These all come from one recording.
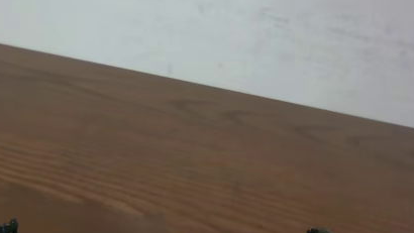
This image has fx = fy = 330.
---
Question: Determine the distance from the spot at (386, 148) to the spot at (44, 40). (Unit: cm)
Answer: I get 62.6 centimetres.

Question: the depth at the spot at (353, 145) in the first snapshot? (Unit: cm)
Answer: It's about 54.6 centimetres away.

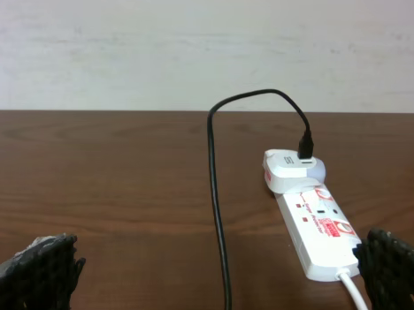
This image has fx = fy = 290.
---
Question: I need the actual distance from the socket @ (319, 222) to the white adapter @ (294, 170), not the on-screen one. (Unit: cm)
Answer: About 6.4 centimetres apart.

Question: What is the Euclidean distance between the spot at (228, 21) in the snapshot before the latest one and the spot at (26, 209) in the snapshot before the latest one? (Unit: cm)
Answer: Around 43.5 centimetres.

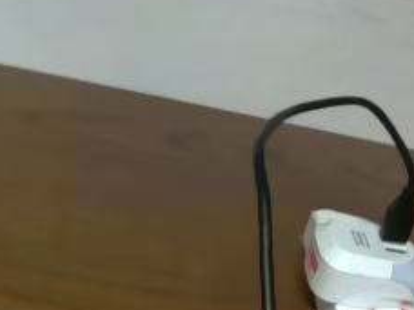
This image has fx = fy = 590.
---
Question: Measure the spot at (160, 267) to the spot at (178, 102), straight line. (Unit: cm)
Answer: Around 26.7 centimetres.

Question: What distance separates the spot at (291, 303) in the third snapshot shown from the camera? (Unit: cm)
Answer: The camera is 36.6 centimetres from the spot at (291, 303) in the third snapshot shown.

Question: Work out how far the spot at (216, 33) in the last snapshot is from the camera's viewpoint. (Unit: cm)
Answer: Approximately 59.6 centimetres.

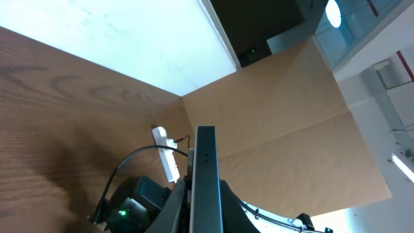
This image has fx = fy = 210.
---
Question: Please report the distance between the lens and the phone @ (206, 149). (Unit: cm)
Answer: Looks like 9.8 centimetres.

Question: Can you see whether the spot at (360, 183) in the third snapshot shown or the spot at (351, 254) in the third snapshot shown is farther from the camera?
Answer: The spot at (360, 183) in the third snapshot shown is deeper.

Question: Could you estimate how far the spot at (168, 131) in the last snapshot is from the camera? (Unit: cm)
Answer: Around 92.6 centimetres.

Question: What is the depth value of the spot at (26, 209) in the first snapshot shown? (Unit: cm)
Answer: Estimated at 28.4 centimetres.

